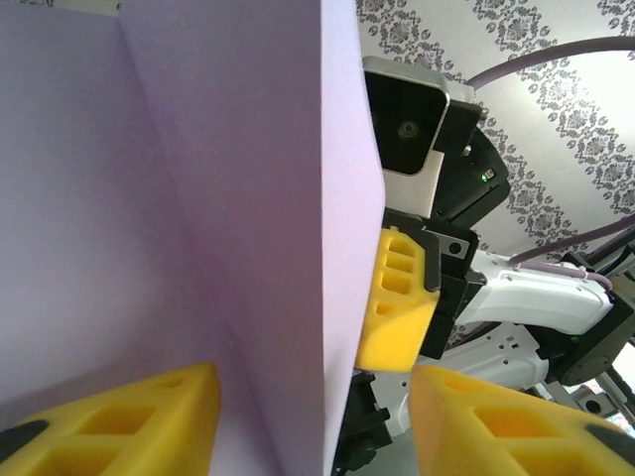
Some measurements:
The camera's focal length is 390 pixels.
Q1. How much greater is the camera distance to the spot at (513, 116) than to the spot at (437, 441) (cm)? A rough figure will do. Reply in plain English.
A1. Roughly 55 cm farther from the camera.

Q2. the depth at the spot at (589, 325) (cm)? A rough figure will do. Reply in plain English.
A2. It's 39 cm away.

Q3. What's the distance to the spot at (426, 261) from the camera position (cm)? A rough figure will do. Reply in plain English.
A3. Approximately 16 cm.

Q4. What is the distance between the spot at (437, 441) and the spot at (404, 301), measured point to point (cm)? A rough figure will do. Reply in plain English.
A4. Best guess: 6 cm.

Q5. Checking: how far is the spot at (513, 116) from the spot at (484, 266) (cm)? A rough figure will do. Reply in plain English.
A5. I get 40 cm.

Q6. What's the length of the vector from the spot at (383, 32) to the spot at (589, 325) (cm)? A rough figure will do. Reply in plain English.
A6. They're about 49 cm apart.

